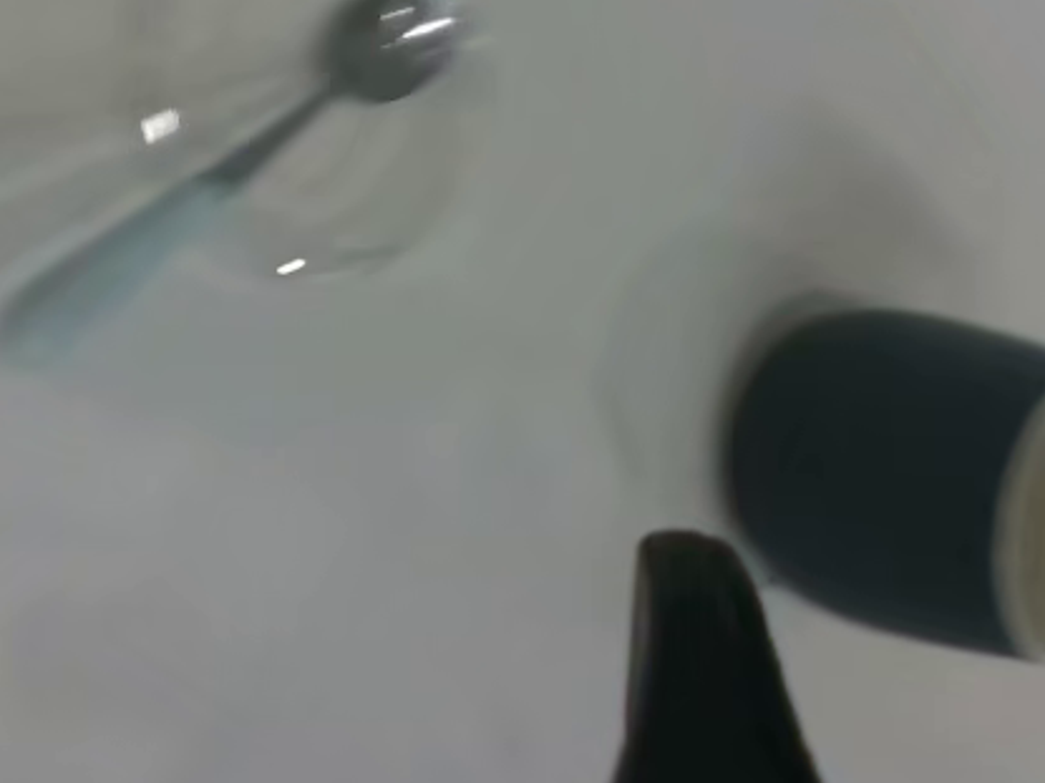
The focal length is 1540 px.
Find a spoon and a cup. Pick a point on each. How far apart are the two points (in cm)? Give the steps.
Spoon: at (396, 33), depth ≈ 36.5 cm
Cup: at (945, 477), depth ≈ 40.3 cm
Gap in the image plane ≈ 17.9 cm
Depth gap = 40.3 − 36.5 = 3.8 cm
Total distance = √(gap in the image plane² + depth gap²) = √(17.9² + 3.8²) = 18.3 cm
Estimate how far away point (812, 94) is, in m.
0.46
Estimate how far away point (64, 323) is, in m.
0.32
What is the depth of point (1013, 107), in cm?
53.1
